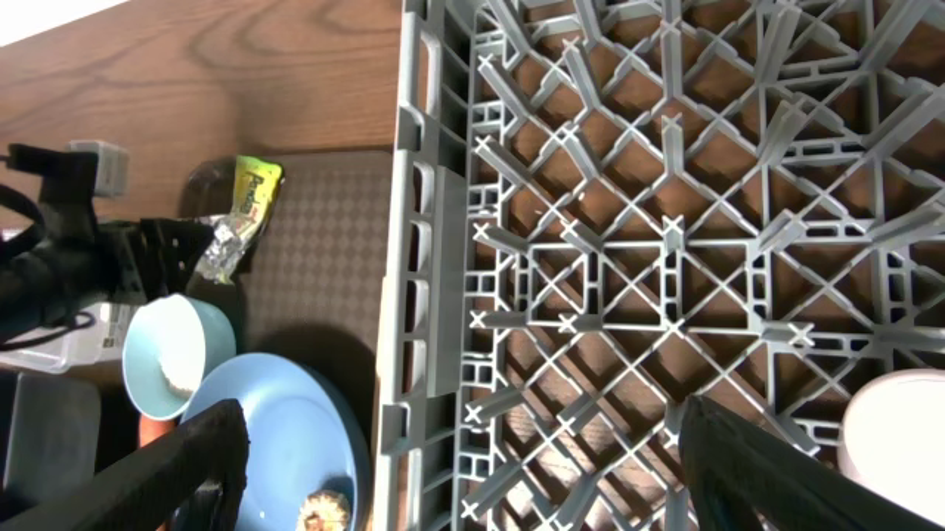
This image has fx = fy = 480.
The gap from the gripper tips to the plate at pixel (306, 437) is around 38cm.
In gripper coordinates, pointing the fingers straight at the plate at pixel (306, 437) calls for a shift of 14cm left and 24cm down.
